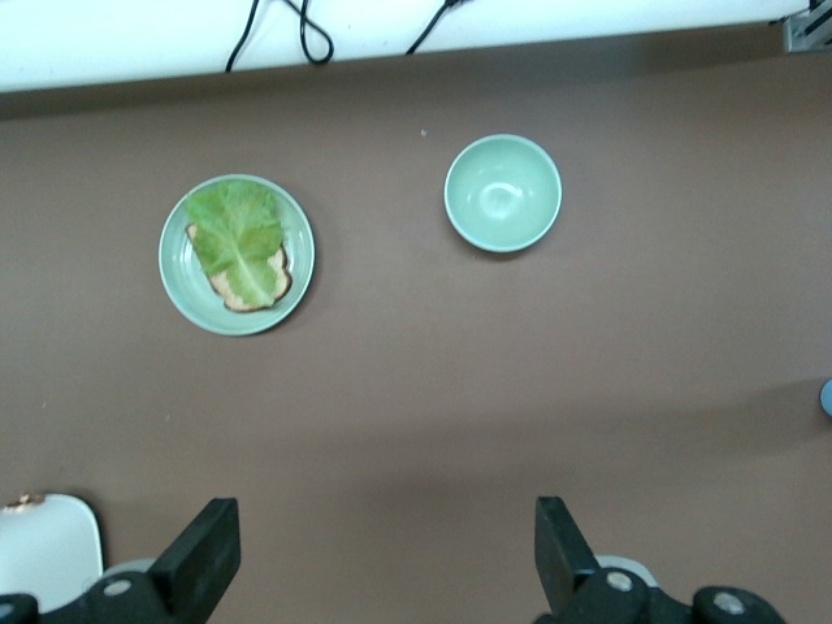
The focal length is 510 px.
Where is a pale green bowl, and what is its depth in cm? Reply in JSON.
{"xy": [503, 191], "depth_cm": 62.0}
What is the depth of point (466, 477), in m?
0.633
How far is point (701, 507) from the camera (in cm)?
61.7
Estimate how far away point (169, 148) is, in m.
0.657
